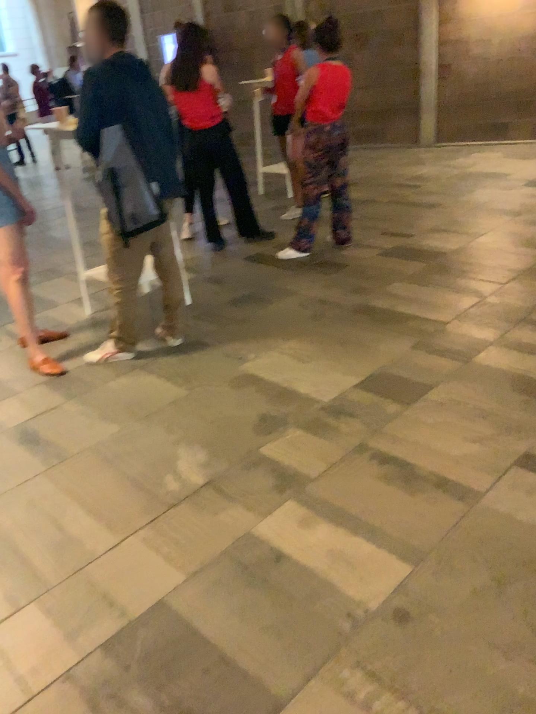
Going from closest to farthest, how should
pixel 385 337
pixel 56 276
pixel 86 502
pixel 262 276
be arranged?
pixel 86 502
pixel 385 337
pixel 262 276
pixel 56 276

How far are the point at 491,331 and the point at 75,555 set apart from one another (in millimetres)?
2269

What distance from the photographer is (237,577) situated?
1802 mm

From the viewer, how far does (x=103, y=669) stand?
1564mm

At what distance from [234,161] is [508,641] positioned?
162 inches

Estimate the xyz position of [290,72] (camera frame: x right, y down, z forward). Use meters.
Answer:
(0.17, -2.02, 4.34)

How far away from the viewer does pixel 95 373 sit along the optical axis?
317cm

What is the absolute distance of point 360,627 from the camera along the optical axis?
62.7 inches

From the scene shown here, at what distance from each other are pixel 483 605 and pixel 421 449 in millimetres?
736

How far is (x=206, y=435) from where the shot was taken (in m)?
2.52

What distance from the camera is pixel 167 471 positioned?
2.32 m

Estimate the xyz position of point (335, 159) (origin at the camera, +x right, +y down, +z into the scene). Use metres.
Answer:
(0.51, -1.41, 4.41)

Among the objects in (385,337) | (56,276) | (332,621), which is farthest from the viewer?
(56,276)

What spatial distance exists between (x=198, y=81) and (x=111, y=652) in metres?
4.07

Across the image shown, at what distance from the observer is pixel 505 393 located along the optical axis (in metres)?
2.56

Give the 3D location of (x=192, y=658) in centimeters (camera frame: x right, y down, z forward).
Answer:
(-19, 81, 156)

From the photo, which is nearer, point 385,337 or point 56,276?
point 385,337

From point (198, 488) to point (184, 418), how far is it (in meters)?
0.50

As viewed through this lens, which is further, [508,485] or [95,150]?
[95,150]

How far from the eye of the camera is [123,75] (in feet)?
9.10

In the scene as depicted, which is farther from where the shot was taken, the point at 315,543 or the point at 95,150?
the point at 95,150

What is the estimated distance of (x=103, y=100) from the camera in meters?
2.77

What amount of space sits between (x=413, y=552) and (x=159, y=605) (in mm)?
774
